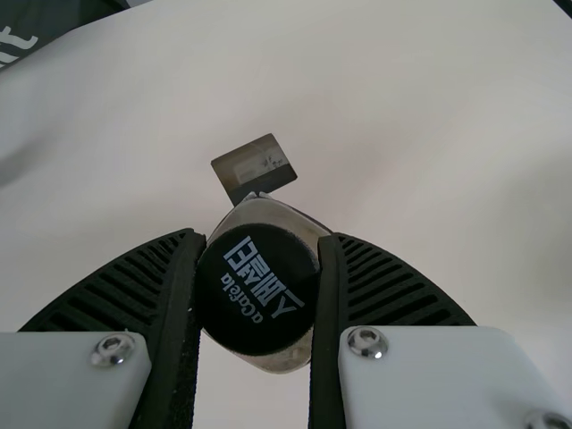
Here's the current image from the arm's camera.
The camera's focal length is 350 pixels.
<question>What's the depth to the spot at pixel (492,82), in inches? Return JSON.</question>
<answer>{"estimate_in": 13.5}</answer>
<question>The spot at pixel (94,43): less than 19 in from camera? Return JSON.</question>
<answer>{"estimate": true}</answer>
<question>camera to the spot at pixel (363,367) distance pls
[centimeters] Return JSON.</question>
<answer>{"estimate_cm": 6.3}</answer>
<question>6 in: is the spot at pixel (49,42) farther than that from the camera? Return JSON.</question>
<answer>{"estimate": true}</answer>
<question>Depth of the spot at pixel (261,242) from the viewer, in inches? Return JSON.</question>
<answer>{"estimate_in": 4.1}</answer>
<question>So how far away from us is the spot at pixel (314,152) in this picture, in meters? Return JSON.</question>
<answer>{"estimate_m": 0.313}</answer>
